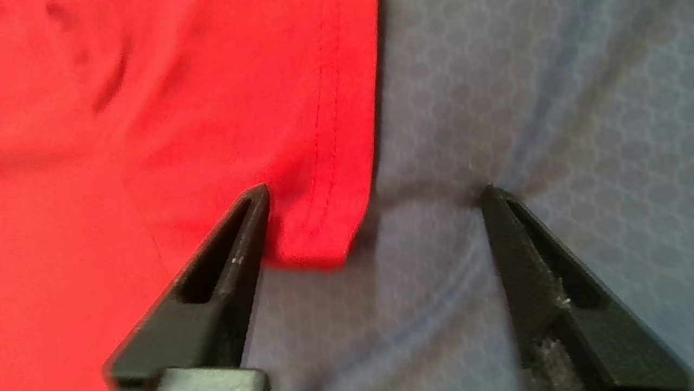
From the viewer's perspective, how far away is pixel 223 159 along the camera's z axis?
0.125 m

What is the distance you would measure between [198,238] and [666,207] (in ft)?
0.473

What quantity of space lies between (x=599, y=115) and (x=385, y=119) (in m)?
0.059

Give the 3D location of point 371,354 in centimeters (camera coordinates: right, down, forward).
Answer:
(0.7, 5.0, 11.1)

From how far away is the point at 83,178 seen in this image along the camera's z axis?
0.525 feet

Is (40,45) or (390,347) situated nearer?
(390,347)

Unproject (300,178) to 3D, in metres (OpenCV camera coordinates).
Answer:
(-0.015, -0.006, 0.110)

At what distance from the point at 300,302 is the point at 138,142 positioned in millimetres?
88

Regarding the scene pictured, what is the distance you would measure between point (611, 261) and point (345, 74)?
0.293 feet

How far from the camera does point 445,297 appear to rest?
0.338ft

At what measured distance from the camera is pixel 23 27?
0.544 ft

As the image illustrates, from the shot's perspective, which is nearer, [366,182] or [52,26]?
[366,182]

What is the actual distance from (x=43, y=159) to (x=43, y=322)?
0.077 m

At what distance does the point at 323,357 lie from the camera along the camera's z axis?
119 millimetres

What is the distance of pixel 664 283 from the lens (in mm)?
83

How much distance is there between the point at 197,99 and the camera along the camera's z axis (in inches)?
5.20

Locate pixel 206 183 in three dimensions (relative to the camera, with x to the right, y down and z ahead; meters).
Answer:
(-0.051, -0.005, 0.125)

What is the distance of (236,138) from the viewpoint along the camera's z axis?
0.406 feet

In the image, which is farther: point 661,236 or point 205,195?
point 205,195

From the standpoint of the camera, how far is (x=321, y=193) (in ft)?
0.349

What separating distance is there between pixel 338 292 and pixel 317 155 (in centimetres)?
4.6
